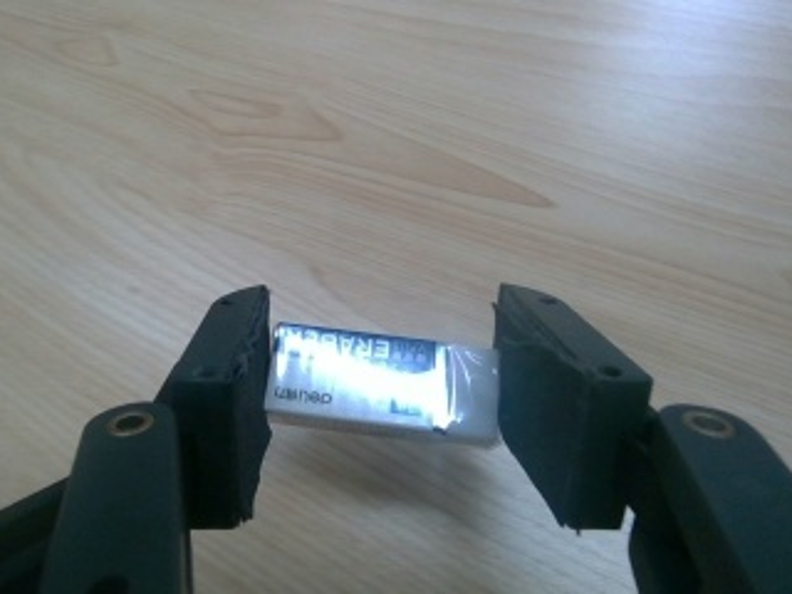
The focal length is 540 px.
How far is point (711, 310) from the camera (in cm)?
14.3
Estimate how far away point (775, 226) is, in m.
0.153
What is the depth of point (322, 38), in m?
0.206
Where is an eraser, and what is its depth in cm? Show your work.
Position in the image: (374, 387)
Opposite edges: (270, 371), (496, 398)
Apparent size = sqrt((496 - 270)^2 + (398 - 371)^2) = 228 px
Actual size: about 3.8 cm
Depth = focal length * actual size / apparent size = 540 * 3.8 / 228 = 9.0 cm
